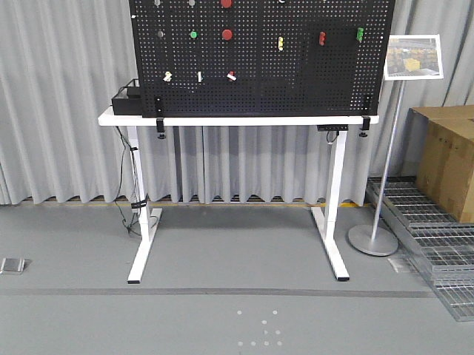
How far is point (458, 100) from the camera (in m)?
2.334
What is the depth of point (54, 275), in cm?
193.8
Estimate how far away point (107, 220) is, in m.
2.365
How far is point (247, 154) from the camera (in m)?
2.337
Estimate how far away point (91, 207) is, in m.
2.507
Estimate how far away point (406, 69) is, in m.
1.668
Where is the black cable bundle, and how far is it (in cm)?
(129, 196), 248.0 cm
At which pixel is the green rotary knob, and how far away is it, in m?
(360, 32), 1.369 m
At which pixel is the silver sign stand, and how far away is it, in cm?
(416, 56), 168.1 cm
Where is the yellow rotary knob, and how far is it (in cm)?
(280, 44), 138.9 cm
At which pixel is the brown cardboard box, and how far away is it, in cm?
(440, 144), 198.4 cm
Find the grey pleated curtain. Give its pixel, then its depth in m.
(62, 61), 2.141 m
